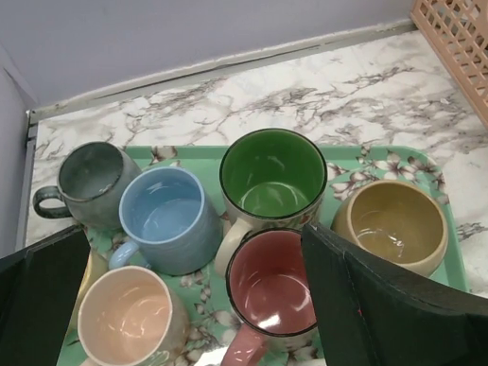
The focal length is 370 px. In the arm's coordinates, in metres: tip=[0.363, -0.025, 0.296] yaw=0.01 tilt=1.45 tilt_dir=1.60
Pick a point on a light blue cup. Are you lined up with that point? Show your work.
Light blue cup: at (171, 223)
Where the gripper would land if lowered vertically: (245, 348)
Error right in the image: about -0.080 m
Error up in the image: about 0.143 m
Image right, in the arm's axes = (cos(yaw), sin(yaw)) = (cos(0.01), sin(0.01)) = (1.000, 0.010)
Image up, in the arm's axes = (-sin(yaw), cos(yaw)) = (-0.010, 1.000)
Move = error right * image right + error up * image up = -0.080 * (1.000, 0.010) + 0.143 * (-0.010, 1.000) = (-0.081, 0.142) m
Goal = tip + move = (0.363, -0.025) + (-0.081, 0.142) = (0.282, 0.117) m
Distance to move = sqrt((-0.081)^2 + 0.142^2) = 0.163 m
Lined up (within 0.02 m)? 0.163 >= 0.02, so no
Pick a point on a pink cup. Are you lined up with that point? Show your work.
Pink cup: at (268, 287)
Where the gripper would land if lowered vertically: (245, 348)
Error right in the image: about 0.029 m
Error up in the image: about 0.058 m
Image right, in the arm's axes = (cos(yaw), sin(yaw)) = (cos(0.01), sin(0.01)) = (1.000, 0.010)
Image up, in the arm's axes = (-sin(yaw), cos(yaw)) = (-0.010, 1.000)
Move = error right * image right + error up * image up = 0.029 * (1.000, 0.010) + 0.058 * (-0.010, 1.000) = (0.028, 0.058) m
Goal = tip + move = (0.363, -0.025) + (0.028, 0.058) = (0.391, 0.033) m
Distance to move = sqrt(0.028^2 + 0.058^2) = 0.064 m
Lined up (within 0.02 m)? 0.064 >= 0.02, so no
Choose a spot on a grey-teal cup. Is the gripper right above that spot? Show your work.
Grey-teal cup: at (97, 171)
Where the gripper would land if lowered vertically: (245, 348)
Error right in the image: about -0.159 m
Error up in the image: about 0.191 m
Image right, in the arm's axes = (cos(yaw), sin(yaw)) = (cos(0.01), sin(0.01)) = (1.000, 0.010)
Image up, in the arm's axes = (-sin(yaw), cos(yaw)) = (-0.010, 1.000)
Move = error right * image right + error up * image up = -0.159 * (1.000, 0.010) + 0.191 * (-0.010, 1.000) = (-0.161, 0.189) m
Goal = tip + move = (0.363, -0.025) + (-0.161, 0.189) = (0.202, 0.164) m
Distance to move = sqrt((-0.161)^2 + 0.189^2) = 0.248 m
Lined up (within 0.02 m)? 0.248 >= 0.02, so no
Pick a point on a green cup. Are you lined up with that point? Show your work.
Green cup: at (271, 174)
Where the gripper would land if lowered vertically: (245, 348)
Error right in the image: about 0.045 m
Error up in the image: about 0.181 m
Image right, in the arm's axes = (cos(yaw), sin(yaw)) = (cos(0.01), sin(0.01)) = (1.000, 0.010)
Image up, in the arm's axes = (-sin(yaw), cos(yaw)) = (-0.010, 1.000)
Move = error right * image right + error up * image up = 0.045 * (1.000, 0.010) + 0.181 * (-0.010, 1.000) = (0.043, 0.181) m
Goal = tip + move = (0.363, -0.025) + (0.043, 0.181) = (0.406, 0.156) m
Distance to move = sqrt(0.043^2 + 0.181^2) = 0.186 m
Lined up (within 0.02 m)? 0.186 >= 0.02, so no
